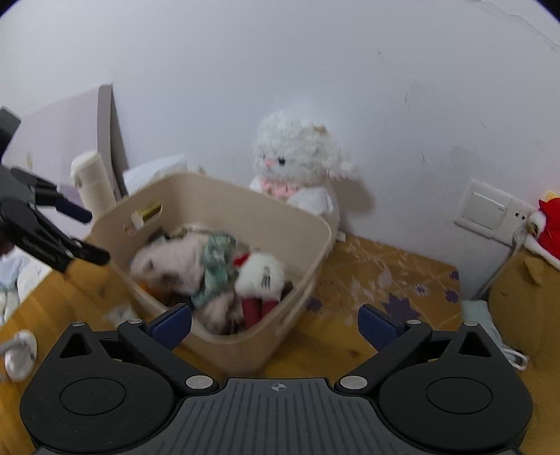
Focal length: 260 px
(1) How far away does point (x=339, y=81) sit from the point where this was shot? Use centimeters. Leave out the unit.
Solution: 33.2
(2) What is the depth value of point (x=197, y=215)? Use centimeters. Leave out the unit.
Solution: 45.8
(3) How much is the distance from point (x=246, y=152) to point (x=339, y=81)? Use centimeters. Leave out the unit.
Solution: 22.5
